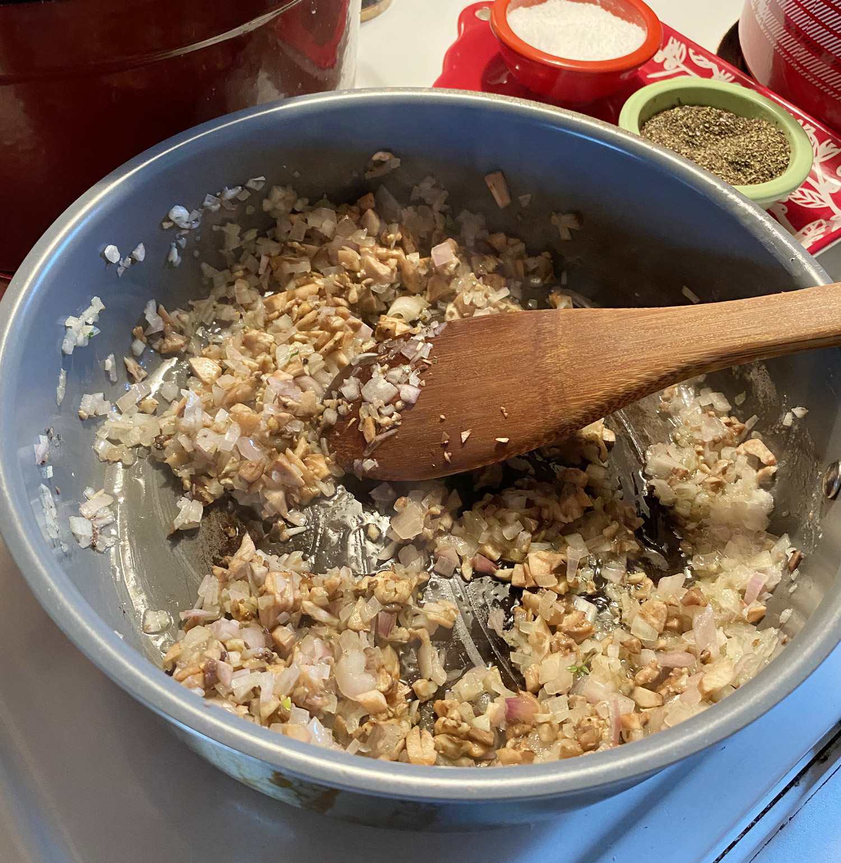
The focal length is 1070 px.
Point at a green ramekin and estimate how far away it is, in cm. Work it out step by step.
Pixel: (734, 104)
Edge pixels: (642, 87), (810, 165)
Size in pixels = √((810 − 642)² + (165 − 87)²) = 185 px
Physical size ≈ 8.4 cm
Depth = focal length × physical size ÷ size in pixels = 1070 × 8.4 ÷ 185 = 48.6 cm
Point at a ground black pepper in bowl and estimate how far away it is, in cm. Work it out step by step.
Pixel: (722, 142)
Edge pixels: (648, 121), (788, 161)
Size in pixels = √((788 − 648)² + (161 − 121)²) = 146 px
Physical size ≈ 6.5 cm
Depth = focal length × physical size ÷ size in pixels = 1070 × 6.5 ÷ 146 = 47.6 cm
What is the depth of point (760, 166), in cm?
46.8
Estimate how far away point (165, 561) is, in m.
0.41
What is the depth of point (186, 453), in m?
0.42
